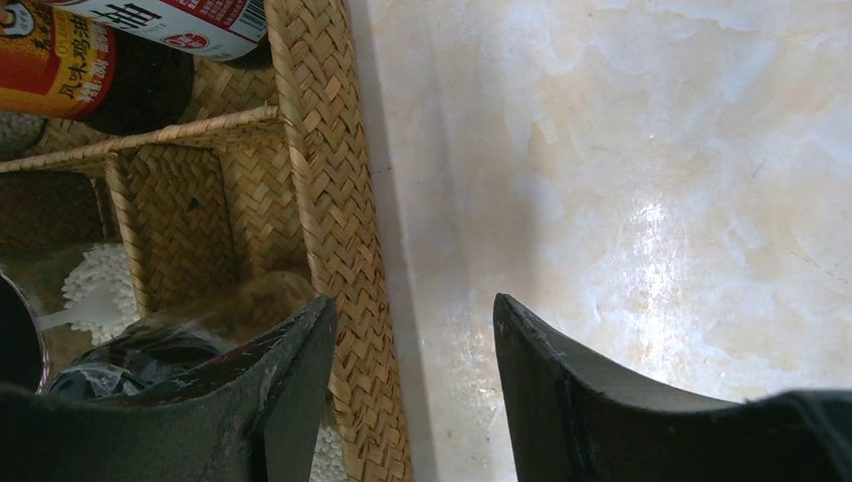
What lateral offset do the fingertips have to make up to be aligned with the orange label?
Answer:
Something like 5.0 inches left.
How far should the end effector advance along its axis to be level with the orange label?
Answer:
About 2.9 inches along the axis.
